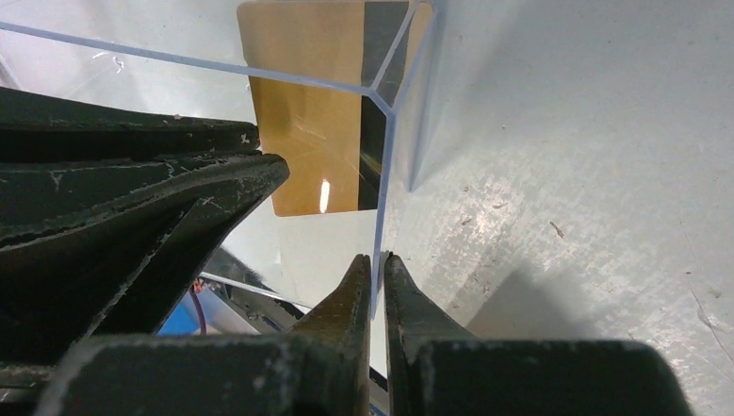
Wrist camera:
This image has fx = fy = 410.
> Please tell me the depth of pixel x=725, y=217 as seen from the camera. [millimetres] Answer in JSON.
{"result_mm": 106}
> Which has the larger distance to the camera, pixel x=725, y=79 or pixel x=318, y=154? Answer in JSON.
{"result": "pixel x=318, y=154"}
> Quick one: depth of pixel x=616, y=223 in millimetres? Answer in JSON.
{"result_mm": 127}
